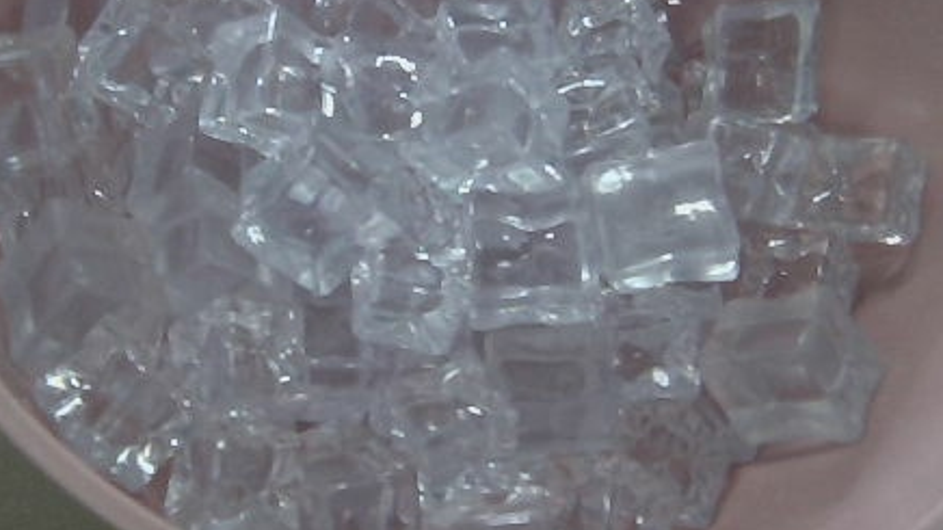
the ice at (x=794, y=371) width:
3 centimeters
viewer distance to the ice at (x=794, y=371):
18 centimeters
